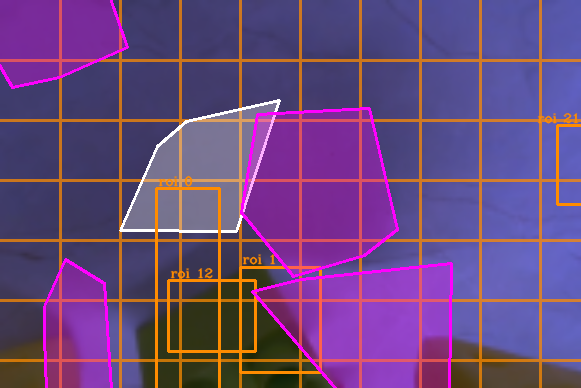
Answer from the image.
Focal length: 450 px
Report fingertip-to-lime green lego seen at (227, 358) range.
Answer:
1.3 centimetres
